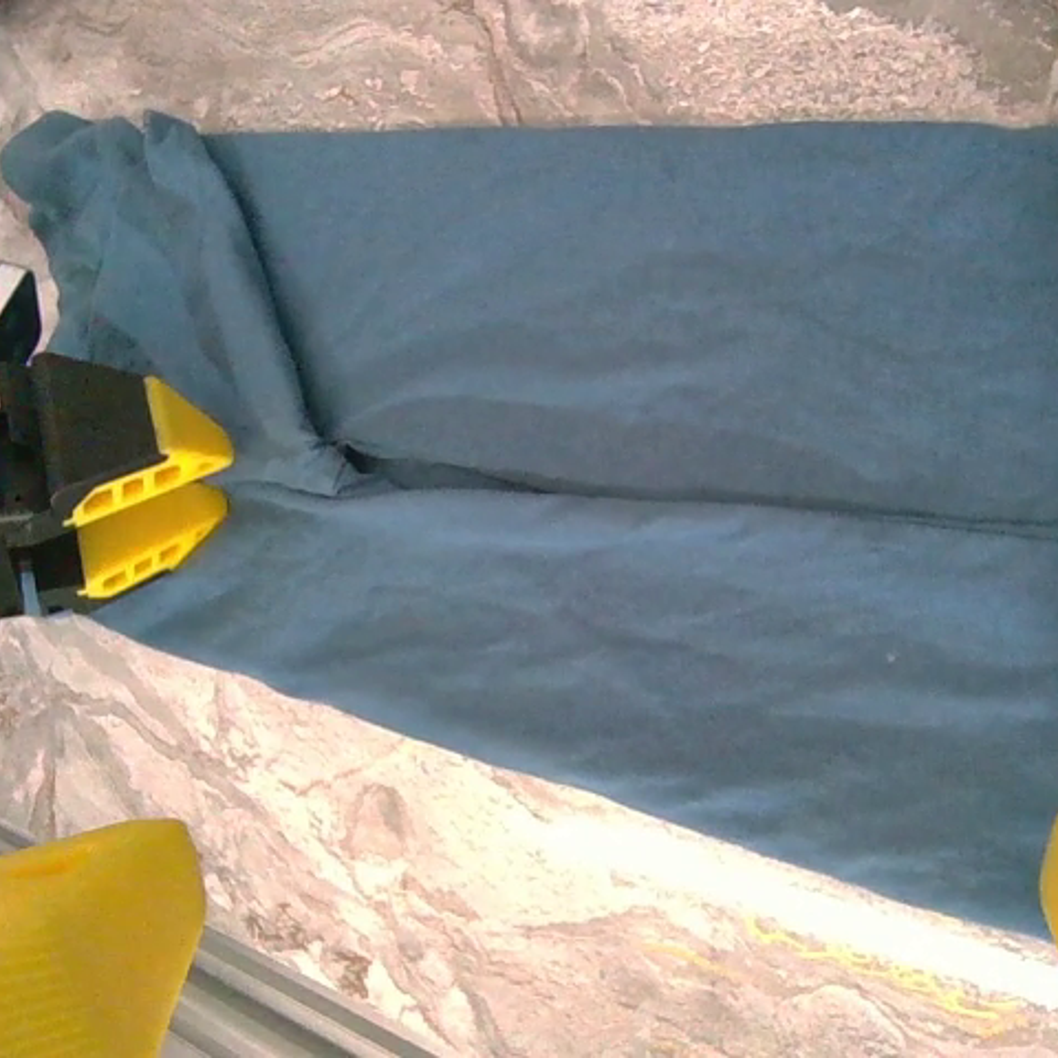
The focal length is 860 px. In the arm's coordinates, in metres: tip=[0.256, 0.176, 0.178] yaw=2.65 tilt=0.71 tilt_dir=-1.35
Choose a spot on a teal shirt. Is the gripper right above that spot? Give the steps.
Teal shirt: pixel (743, 441)
Going straight down, the gripper lands at: (915, 694)
Error right in the picture ≈ -0.045 m
Error up in the picture ≈ 0.074 m
Picture right, in the arm's axes = (cos(yaw), sin(yaw)) = (cos(2.65), sin(2.65)) = (-0.882, 0.472)
Picture up, in the arm's axes = (-sin(yaw), cos(yaw)) = (-0.472, -0.882)
Move = error right * picture right + error up * picture up = -0.045 * (-0.882, 0.472) + 0.074 * (-0.472, -0.882) = (0.005, -0.087) m
New position = tip + move = (0.256, 0.176) + (0.005, -0.087) = (0.261, 0.089) m
Length of the move = sqrt(0.005^2 + (-0.087)^2) = 0.087 m
Lined up (within 0.02 m)? 0.087 >= 0.02, so no
